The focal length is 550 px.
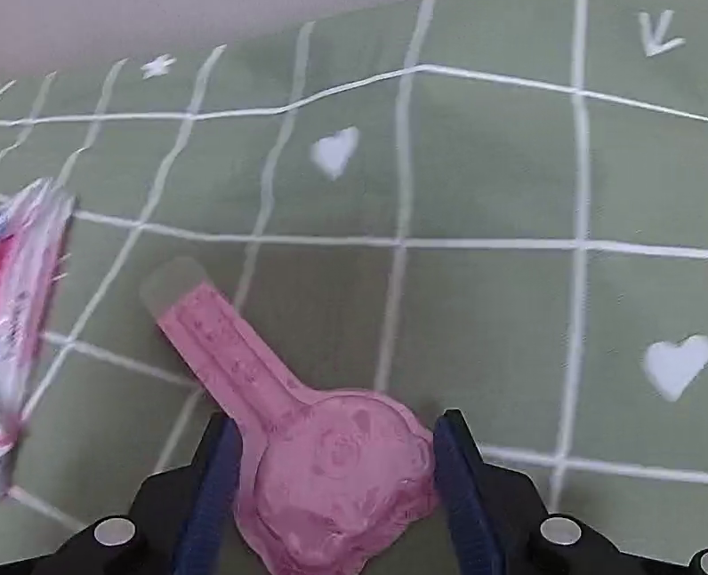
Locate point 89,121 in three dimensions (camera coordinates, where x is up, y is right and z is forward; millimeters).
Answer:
(73, -115, 213)

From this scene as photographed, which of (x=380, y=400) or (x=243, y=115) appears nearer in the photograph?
(x=380, y=400)

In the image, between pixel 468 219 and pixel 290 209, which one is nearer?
pixel 468 219

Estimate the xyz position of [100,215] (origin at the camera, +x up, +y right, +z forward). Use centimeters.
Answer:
(2.6, -9.2, 18.5)

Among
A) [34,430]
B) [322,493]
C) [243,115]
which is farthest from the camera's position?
[243,115]

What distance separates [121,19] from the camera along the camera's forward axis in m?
0.216

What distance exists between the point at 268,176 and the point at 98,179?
0.076 m

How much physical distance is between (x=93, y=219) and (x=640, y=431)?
185 millimetres

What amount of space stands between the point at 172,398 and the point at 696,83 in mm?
169

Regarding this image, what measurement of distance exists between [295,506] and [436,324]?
2.14 inches

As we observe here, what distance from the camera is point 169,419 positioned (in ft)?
0.450

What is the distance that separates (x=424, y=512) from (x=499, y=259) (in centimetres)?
6.2

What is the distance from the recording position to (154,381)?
144 mm

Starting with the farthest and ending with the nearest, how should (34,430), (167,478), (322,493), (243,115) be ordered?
(243,115)
(34,430)
(322,493)
(167,478)

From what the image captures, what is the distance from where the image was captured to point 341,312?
14.5cm

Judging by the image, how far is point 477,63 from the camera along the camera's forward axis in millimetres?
144

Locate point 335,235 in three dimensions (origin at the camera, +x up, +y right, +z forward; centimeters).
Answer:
(1.4, -0.5, 15.2)

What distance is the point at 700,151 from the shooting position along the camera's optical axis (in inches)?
4.57

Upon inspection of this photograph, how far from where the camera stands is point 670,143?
119 mm

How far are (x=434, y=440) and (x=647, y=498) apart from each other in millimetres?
51

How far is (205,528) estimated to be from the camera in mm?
87

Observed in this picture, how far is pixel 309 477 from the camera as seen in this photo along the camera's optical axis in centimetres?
11.7

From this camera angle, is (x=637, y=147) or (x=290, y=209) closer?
(x=637, y=147)
